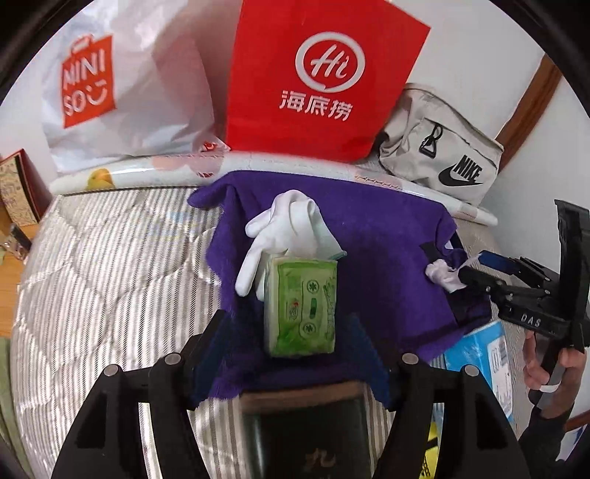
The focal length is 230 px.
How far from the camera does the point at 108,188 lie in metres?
0.20

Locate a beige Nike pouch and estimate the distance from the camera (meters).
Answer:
[439, 147], 0.289 meters

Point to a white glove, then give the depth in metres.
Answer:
(288,225), 0.177 metres

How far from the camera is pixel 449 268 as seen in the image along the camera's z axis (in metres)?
0.24

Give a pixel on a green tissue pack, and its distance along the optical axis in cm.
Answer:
(302,306), 15.5 cm

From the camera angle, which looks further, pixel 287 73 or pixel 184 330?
pixel 287 73

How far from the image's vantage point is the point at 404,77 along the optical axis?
204 millimetres

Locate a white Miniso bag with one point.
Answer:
[122,85]

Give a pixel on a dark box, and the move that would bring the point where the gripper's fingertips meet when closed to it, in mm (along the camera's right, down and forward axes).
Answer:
(306,435), offset (9, 68, -31)

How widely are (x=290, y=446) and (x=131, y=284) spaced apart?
188 millimetres

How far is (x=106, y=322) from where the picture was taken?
0.15 m

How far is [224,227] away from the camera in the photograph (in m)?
0.19

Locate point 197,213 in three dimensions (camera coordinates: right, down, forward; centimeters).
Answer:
(-10.3, -4.7, 23.0)

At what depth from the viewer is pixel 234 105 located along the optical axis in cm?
23.6

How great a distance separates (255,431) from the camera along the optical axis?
9.7cm

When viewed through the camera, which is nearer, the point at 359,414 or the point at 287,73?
the point at 359,414

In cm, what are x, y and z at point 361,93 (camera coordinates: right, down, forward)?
(9.1, -21.3, 22.9)

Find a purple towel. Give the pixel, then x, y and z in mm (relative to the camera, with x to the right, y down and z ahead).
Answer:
(387, 240), at (123, -21, 272)

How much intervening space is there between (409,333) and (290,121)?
29.8 cm

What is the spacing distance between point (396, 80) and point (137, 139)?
12.94 inches

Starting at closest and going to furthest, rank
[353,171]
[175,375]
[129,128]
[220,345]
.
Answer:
[175,375] → [220,345] → [129,128] → [353,171]

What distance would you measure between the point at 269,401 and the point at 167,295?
5.16 inches

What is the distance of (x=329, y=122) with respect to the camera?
26.9 centimetres
